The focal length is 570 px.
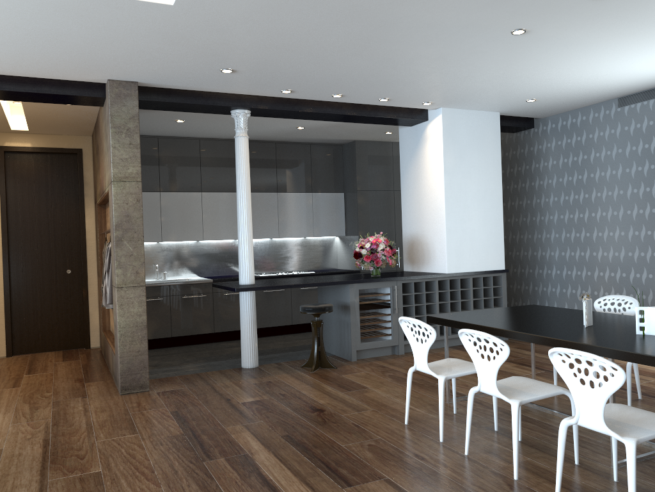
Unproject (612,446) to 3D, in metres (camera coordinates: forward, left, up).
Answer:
(3.16, -1.59, -1.12)

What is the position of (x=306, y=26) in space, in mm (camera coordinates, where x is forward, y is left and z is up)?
(4235, 155, 1636)

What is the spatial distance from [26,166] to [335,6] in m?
5.70

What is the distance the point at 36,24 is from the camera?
4.02 m

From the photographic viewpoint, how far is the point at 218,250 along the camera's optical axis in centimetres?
891

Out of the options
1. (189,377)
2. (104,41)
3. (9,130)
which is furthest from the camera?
(9,130)

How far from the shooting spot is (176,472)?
138 inches

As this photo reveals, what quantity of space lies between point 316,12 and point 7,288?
592cm

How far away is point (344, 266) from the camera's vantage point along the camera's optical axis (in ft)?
31.4

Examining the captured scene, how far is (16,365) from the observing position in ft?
22.9

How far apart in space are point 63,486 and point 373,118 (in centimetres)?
521

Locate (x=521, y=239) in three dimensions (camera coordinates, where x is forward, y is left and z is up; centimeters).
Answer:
(837, -286, 10)

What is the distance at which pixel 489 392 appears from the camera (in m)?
3.43

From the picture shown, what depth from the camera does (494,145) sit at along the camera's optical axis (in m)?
7.39

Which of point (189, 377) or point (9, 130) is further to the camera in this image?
point (9, 130)

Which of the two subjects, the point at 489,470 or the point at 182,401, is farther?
the point at 182,401

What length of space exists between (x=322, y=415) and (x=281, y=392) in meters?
0.84

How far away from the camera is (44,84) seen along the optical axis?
17.7 ft

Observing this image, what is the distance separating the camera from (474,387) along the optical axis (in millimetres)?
3587

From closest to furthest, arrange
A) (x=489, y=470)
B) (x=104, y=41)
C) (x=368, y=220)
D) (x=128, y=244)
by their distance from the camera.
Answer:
(x=489, y=470) → (x=104, y=41) → (x=128, y=244) → (x=368, y=220)

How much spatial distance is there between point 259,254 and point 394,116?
3.37 metres

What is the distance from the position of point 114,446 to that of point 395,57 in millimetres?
3871

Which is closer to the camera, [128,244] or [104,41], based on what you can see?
[104,41]
